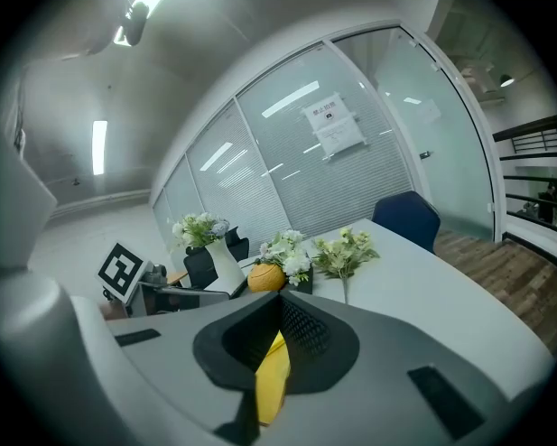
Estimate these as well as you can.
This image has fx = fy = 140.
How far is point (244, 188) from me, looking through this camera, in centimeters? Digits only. 139.5
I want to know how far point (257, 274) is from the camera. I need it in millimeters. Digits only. 318
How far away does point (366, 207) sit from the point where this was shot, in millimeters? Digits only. 958
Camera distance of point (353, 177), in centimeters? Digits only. 95.1
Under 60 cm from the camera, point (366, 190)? Nope.
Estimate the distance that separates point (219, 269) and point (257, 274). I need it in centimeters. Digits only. 20.6
